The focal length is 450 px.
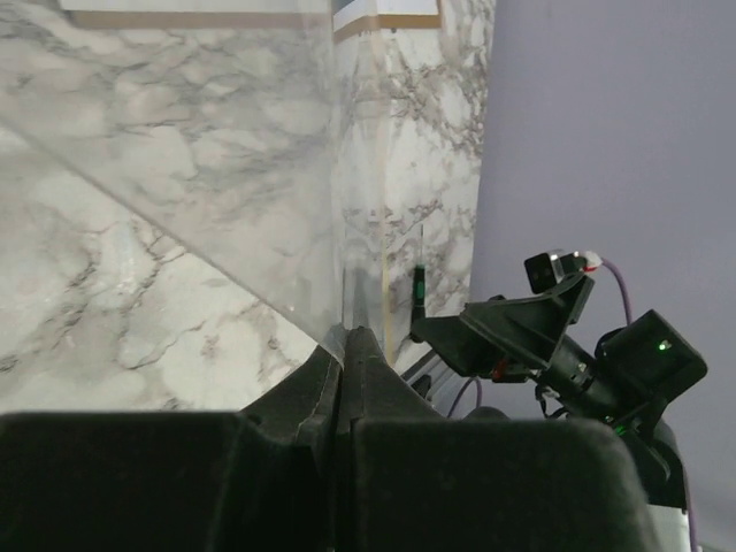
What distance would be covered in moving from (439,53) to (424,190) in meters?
0.155

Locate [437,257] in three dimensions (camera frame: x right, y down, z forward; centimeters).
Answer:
(9.0, -3.3, 60.9)

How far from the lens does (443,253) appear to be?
2.050 ft

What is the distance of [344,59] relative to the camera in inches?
14.15

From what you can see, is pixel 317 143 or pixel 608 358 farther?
pixel 608 358

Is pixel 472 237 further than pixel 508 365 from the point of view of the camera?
Yes

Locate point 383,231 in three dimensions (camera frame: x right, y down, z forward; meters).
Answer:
(0.013, -0.051, 0.466)

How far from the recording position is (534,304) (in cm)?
38.3

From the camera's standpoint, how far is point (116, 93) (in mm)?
211

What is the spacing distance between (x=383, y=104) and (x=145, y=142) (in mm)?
252

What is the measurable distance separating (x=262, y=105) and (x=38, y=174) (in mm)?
143

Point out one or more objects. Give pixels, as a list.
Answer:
- clear glazing pane (206, 150)

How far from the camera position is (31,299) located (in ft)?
0.638

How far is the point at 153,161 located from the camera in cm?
23.3

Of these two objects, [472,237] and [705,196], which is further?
[472,237]

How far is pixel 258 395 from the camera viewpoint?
1.102ft

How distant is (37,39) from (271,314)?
0.207 metres

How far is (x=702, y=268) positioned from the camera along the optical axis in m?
0.613
